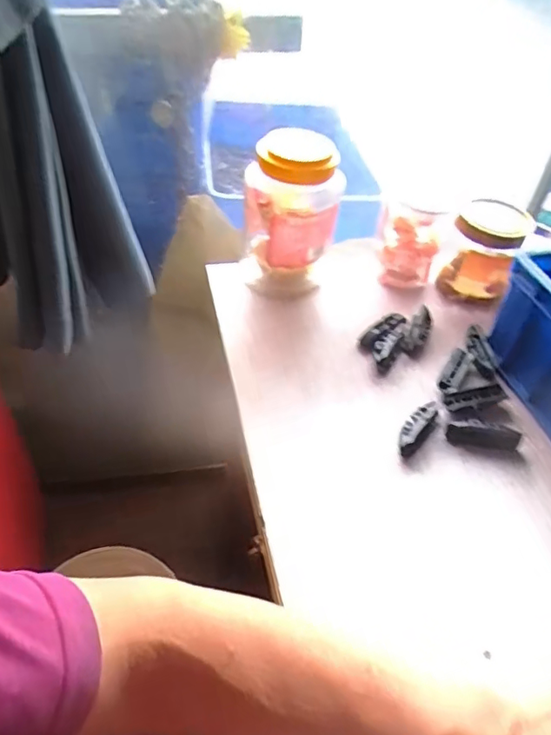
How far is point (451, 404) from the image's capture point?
0.53 metres

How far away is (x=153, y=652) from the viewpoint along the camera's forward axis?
0.27 meters

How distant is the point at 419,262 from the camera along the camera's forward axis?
2.215 feet

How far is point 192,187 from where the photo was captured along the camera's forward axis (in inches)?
43.91

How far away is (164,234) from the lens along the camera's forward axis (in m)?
1.02

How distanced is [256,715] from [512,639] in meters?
0.22

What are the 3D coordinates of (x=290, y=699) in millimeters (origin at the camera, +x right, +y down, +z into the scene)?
(8, 181, 291)

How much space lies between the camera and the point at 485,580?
1.410 feet

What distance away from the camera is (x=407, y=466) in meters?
0.49

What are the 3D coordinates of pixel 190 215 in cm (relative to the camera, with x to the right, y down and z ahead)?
(-15.7, -28.1, 98.9)

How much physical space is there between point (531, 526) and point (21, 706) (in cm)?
40.9

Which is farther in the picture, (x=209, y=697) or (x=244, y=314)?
(x=244, y=314)

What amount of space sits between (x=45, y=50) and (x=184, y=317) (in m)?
0.65

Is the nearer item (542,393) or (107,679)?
(107,679)

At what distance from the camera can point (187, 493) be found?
1.33 metres

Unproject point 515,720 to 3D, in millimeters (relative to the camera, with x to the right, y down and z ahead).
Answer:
(143, 210, 318)

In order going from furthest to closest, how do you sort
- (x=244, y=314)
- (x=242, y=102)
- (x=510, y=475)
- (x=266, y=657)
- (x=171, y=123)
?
(x=242, y=102), (x=171, y=123), (x=244, y=314), (x=510, y=475), (x=266, y=657)

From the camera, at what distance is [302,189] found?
574mm

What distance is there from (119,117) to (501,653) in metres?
0.84

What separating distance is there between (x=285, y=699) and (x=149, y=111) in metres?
0.84

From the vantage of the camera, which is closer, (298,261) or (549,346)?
(549,346)

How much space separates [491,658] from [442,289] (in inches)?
17.45

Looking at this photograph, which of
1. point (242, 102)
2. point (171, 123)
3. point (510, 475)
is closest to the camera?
point (510, 475)
